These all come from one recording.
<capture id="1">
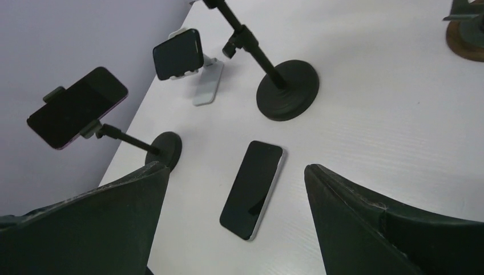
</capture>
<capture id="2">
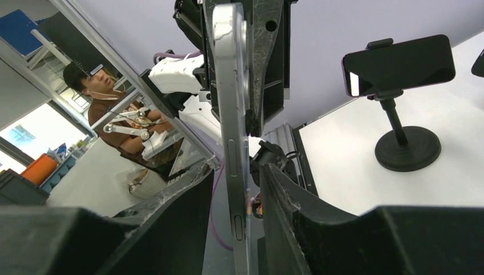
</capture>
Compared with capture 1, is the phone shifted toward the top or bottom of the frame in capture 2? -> top
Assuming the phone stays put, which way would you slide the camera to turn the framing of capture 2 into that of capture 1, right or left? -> right
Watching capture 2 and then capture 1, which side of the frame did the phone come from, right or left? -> right
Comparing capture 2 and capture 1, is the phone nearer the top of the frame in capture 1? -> no
